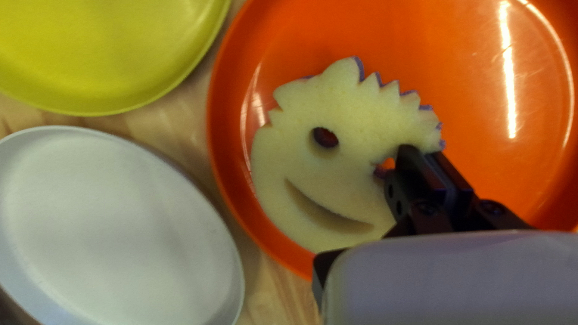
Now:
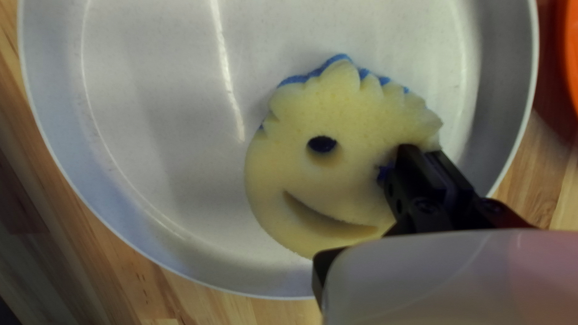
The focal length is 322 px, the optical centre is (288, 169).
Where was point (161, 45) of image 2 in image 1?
[49, 217]
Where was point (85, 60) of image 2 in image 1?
[12, 226]
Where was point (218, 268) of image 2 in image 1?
out of view
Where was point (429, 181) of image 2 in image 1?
on the gripper
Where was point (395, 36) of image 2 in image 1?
[168, 207]
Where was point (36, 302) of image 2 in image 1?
out of view
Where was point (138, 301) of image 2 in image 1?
out of view
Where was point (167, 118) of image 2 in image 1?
[63, 253]
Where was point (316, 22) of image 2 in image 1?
[124, 202]
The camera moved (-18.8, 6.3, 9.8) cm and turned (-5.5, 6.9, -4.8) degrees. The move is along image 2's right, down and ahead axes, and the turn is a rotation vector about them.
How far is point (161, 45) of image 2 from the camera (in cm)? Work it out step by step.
Match in image 1: (49, 217)
Lens distortion: small
Corrected for the turn = (49, 217) rotated by (5.5, -6.9, 4.8) degrees = (-18, 165)
Disparity in x = -18 − 161 = -179 px
Pixels from centre = -18 − 288 = -306 px
Depth = (focal length × move right − pixels from centre × move ahead) / disparity = (322 × (-18.8) − (-306) × 9.8) / (-179) = (-6053.6 − (-2998.8)) / (-179) = -3054.8 / (-179) = 17.1 cm
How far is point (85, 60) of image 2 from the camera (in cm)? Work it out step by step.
Match in image 1: (12, 226)
Lens distortion: small
Corrected for the turn = (12, 226) rotated by (5.5, -6.9, 4.8) degrees = (-63, 172)
Disparity in x = -63 − 85 = -148 px
Pixels from centre = -63 − 288 = -351 px
Depth = (focal length × move right − pixels from centre × move ahead) / disparity = (322 × (-18.8) − (-351) × 9.8) / (-148) = (-6053.6 − (-3439.8)) / (-148) = -2613.8 / (-148) = 17.7 cm
